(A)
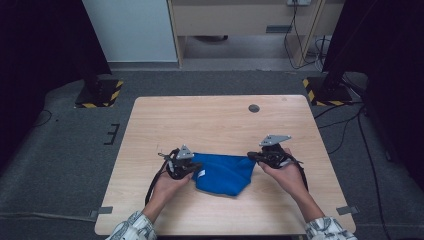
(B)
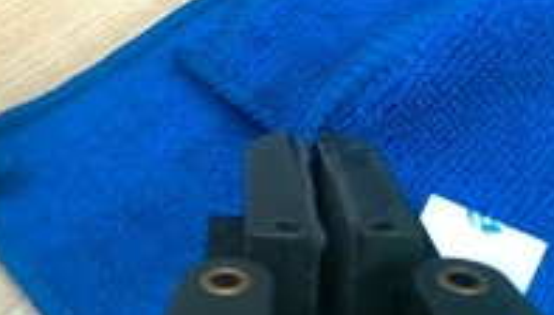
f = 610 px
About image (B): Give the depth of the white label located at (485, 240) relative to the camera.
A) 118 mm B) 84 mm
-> A)
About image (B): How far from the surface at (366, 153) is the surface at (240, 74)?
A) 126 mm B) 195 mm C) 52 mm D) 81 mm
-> C)
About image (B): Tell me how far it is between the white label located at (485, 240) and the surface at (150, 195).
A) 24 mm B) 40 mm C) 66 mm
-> C)
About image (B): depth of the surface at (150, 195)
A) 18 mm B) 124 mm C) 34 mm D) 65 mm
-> B)
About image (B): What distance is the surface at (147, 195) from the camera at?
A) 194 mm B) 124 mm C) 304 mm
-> B)
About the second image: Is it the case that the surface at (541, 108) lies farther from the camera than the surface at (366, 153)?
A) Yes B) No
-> A)
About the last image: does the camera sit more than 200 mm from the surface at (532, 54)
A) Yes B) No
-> B)
